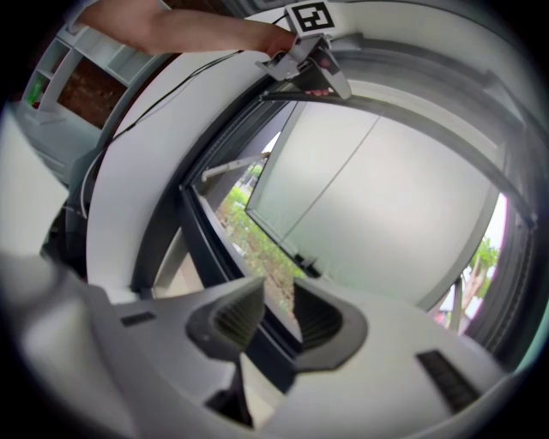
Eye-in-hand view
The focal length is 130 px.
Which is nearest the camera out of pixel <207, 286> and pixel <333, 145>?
Pixel <207, 286>.
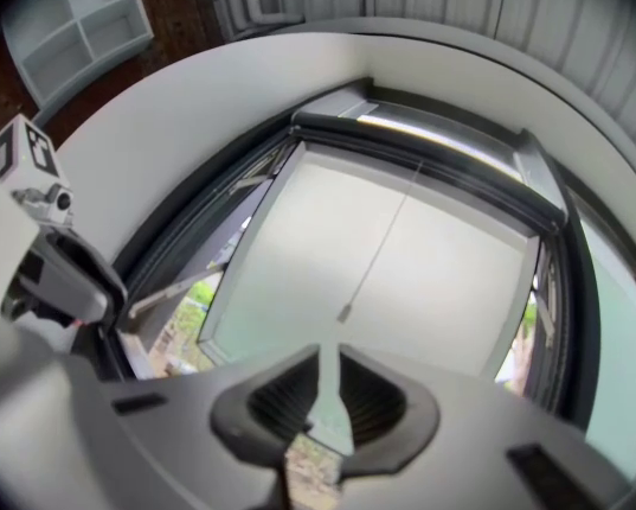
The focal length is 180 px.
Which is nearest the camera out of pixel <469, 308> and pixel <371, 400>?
Pixel <371, 400>.
